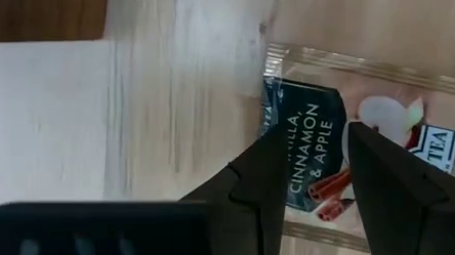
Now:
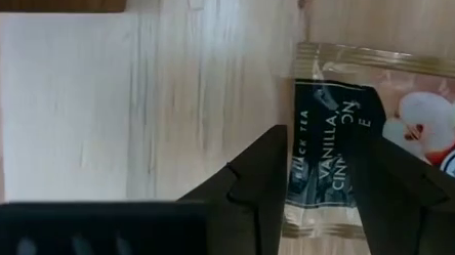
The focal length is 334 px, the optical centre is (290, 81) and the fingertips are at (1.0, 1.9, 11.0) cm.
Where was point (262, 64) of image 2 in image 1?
[228, 83]
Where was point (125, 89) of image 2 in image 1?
[102, 108]
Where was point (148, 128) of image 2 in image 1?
[124, 144]
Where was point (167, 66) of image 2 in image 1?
[141, 87]
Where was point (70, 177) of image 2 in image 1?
[51, 190]
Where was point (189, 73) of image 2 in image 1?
[161, 93]
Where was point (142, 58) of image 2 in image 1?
[118, 80]
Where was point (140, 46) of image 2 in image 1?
[117, 69]
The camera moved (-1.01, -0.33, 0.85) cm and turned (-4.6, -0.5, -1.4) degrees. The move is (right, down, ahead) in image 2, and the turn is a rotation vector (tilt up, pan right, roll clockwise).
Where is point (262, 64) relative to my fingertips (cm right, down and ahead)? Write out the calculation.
Same point in image 1: (228, 83)
Lens distortion: small
Without the rotation = (228, 83) rotated by (4.6, 0.5, 1.4) degrees = (231, 55)
Parallax in x = 231 - 262 = -31 px
Pixels from centre = 231 - 290 = -59 px
Depth = (focal length * move right - pixels from centre * move ahead) / parallax = (334 * (-1.01) - (-59) * 0.85) / (-31) = (-337.34 - (-50.15)) / (-31) = -287.19 / (-31) = 9.3 cm
Right of the camera = (x - centre x) * depth / focal length = (262 - 290) * 9.3 / 334 = -0.8 cm
Down from the camera = (y - centre y) * depth / focal length = (64 - 81) * 9.3 / 334 = -0.5 cm
Offset = (right, down, depth) - fingertips = (-0.8, -0.5, 9.3) - (1.0, 1.9, 11.0) = (-1.8, -2.4, -1.7) cm
Would closing now pinch that exact spot? no
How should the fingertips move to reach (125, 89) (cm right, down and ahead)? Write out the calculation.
Same point in image 1: (102, 108)
Lens distortion: small, but the shift is too small to rely on once the turn is undone
Depth: about 9.3 cm
Right of the camera = (x - centre x) * depth / focal length = (125 - 290) * 9.3 / 334 = -4.6 cm
Down from the camera = (y - centre y) * depth / focal length = (89 - 81) * 9.3 / 334 = 0.2 cm
Offset = (right, down, depth) - fingertips = (-4.6, 0.2, 9.3) - (1.0, 1.9, 11.0) = (-5.6, -1.7, -1.7) cm
Would closing now pinch that exact spot? no
